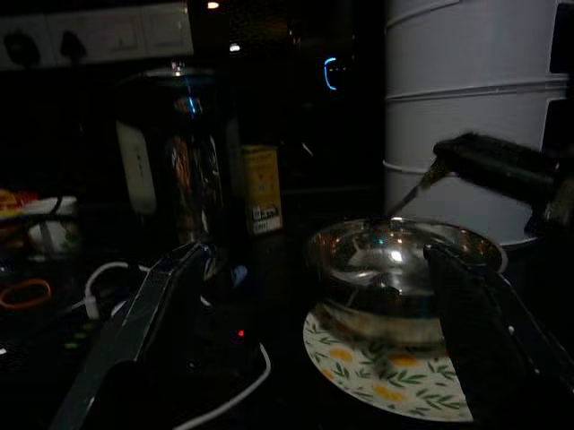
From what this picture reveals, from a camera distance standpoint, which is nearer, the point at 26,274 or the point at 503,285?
the point at 503,285

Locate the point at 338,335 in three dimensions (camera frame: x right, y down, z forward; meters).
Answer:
(0.041, 0.102, 0.306)

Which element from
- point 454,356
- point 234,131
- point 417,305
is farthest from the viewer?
point 234,131

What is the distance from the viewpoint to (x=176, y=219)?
457 millimetres

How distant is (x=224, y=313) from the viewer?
0.34 m

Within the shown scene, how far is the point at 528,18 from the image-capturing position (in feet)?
1.26

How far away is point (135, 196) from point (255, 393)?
0.34 m

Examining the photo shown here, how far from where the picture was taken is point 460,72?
41.6 cm

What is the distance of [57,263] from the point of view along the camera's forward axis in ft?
1.67

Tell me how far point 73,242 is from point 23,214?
7.6 cm

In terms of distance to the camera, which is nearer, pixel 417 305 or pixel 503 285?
pixel 503 285

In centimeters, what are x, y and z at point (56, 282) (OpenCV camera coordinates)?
(-28.6, 8.5, 44.7)

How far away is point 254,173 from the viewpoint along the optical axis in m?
0.56

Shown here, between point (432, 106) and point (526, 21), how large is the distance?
12.1cm

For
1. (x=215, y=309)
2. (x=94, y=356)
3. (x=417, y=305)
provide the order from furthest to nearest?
1. (x=215, y=309)
2. (x=417, y=305)
3. (x=94, y=356)

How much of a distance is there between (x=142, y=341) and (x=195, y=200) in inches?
15.52

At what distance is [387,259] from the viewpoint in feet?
1.16

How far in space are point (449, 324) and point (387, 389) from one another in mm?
182

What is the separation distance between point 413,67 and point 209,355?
0.40 m

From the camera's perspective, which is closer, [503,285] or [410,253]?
[503,285]

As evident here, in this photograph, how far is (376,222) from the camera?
37.6 cm

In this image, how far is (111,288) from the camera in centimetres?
39.7

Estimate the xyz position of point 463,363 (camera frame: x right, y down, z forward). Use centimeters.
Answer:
(4.0, 3.5, 8.4)
